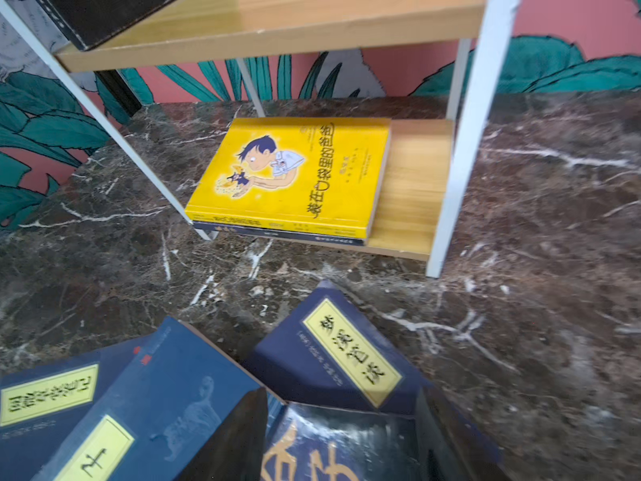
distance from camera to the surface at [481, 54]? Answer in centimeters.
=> 12 cm.
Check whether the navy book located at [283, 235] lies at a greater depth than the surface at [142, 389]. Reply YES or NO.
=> YES.
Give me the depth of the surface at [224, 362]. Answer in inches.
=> 8 in.
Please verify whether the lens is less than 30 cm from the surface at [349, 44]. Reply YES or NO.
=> YES.
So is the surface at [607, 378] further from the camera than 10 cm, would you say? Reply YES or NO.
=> YES.
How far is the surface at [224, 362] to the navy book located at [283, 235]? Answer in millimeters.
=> 125 mm.
